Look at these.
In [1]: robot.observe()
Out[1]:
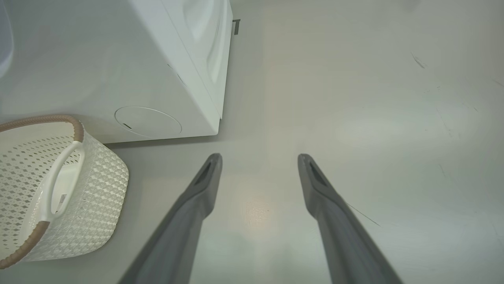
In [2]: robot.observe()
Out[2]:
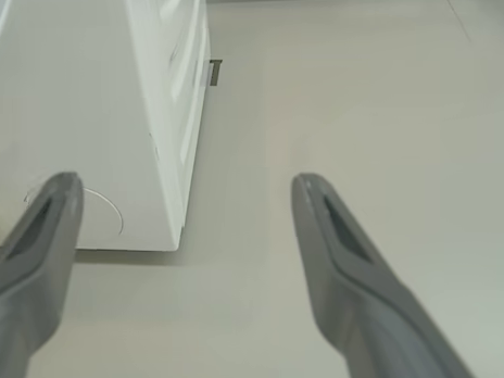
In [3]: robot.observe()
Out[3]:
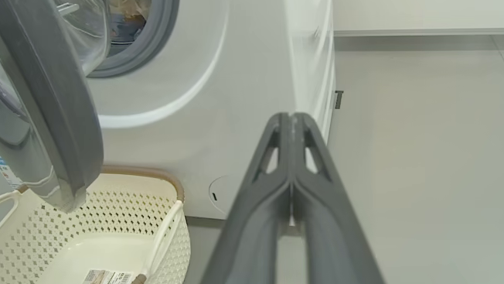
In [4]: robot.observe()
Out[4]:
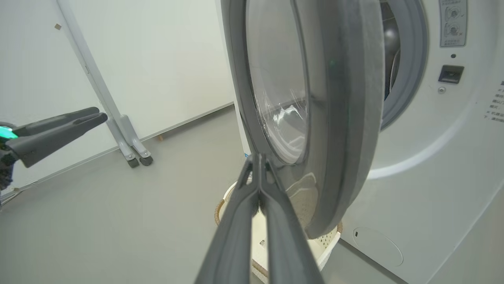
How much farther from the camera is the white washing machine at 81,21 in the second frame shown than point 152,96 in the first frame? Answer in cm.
11.2
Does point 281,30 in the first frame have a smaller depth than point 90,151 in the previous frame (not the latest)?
No.
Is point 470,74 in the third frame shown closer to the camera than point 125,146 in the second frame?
No.
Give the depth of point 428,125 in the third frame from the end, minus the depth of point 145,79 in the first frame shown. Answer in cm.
55.9
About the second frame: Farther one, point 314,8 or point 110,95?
point 314,8
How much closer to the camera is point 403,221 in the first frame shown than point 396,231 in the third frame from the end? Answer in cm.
36.6
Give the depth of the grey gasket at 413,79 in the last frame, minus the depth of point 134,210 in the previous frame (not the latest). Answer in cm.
-40.1
